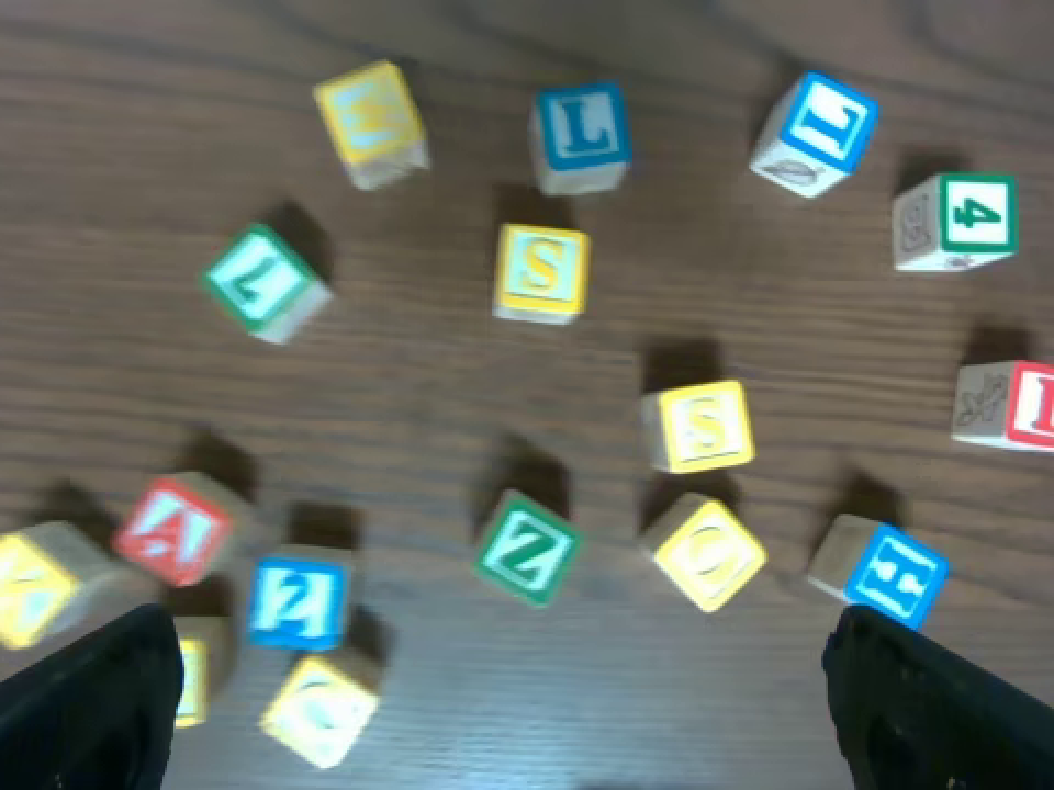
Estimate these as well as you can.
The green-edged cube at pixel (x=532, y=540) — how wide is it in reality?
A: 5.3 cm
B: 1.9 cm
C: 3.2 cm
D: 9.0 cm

C

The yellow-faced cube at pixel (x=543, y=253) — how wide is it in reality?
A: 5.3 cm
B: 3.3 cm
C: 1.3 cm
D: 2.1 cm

B

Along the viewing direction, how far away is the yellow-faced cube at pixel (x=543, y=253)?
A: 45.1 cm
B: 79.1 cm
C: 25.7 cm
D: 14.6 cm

C

